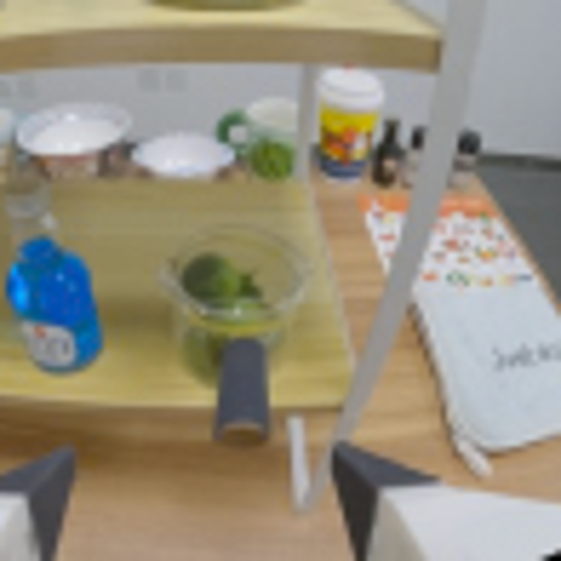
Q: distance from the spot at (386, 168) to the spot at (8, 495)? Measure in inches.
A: ~25.4 inches.
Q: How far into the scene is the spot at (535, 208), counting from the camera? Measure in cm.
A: ~207.2 centimeters.
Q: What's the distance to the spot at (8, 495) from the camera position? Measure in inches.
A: ~3.5 inches.
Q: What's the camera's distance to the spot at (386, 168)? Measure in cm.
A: ~66.8 centimeters.
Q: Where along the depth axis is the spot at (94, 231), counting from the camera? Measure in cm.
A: ~31.4 centimeters.
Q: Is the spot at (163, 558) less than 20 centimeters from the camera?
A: No.
